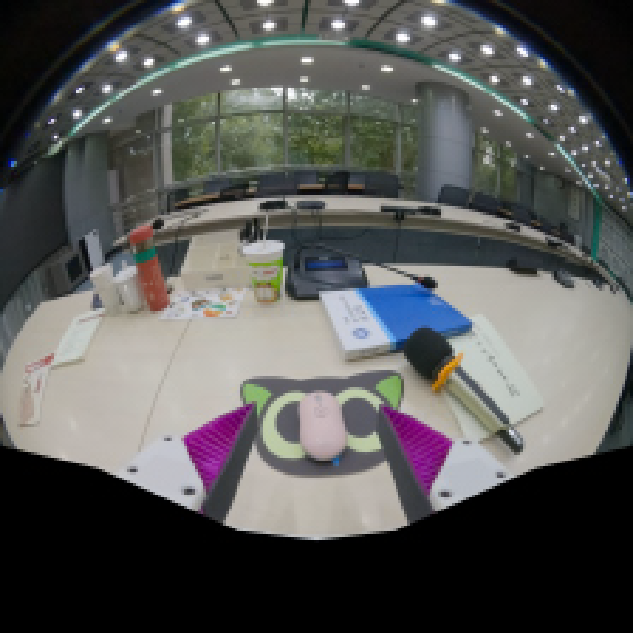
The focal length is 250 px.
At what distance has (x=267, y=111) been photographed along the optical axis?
11.957 ft

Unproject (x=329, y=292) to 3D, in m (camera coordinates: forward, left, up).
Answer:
(0.576, -0.029, 0.054)

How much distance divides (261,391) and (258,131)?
534.1 centimetres

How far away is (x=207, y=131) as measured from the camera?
3.563 m

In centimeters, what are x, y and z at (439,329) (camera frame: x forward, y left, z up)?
(43.7, -23.6, -2.6)

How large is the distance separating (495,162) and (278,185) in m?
6.761

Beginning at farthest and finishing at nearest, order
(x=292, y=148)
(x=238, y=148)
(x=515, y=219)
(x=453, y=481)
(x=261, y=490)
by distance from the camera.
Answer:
(x=292, y=148) → (x=238, y=148) → (x=515, y=219) → (x=261, y=490) → (x=453, y=481)

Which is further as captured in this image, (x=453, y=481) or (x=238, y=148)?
(x=238, y=148)

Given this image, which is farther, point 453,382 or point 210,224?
point 210,224

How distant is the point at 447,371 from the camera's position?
319 mm

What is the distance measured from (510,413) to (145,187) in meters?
5.951

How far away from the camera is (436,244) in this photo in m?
1.992

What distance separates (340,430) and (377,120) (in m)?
6.095

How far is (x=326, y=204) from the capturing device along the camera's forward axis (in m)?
1.724

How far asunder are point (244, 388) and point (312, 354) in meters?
0.134

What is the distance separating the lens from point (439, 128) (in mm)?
2644

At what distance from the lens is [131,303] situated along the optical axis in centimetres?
52.1

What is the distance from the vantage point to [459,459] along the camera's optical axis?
8.0 centimetres

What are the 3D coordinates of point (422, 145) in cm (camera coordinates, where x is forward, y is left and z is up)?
(311.3, -176.7, 285.1)

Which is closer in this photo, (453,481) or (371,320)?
(453,481)

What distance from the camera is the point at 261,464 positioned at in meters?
0.261

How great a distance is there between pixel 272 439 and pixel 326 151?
5.536 m

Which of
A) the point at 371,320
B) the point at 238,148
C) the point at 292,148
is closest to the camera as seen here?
the point at 371,320
